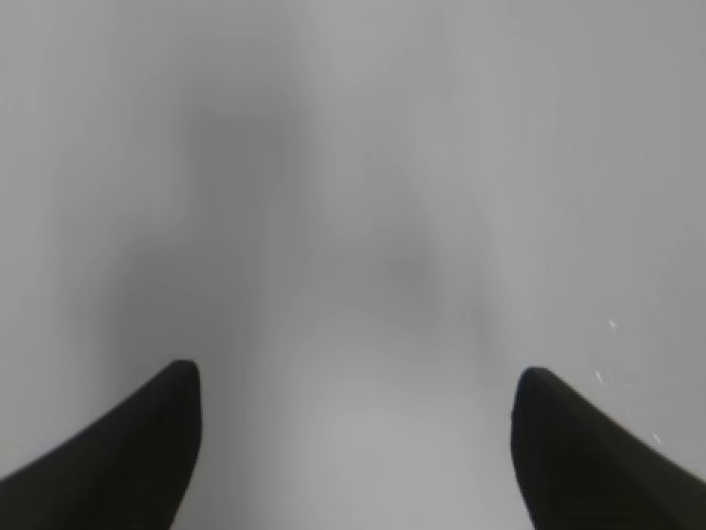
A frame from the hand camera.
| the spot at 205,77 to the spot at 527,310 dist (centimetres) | 17 |
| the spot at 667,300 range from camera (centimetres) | 23 |
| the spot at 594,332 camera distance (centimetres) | 23 |
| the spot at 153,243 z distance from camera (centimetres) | 23 |
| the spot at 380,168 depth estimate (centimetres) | 23 |
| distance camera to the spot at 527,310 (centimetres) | 23 |
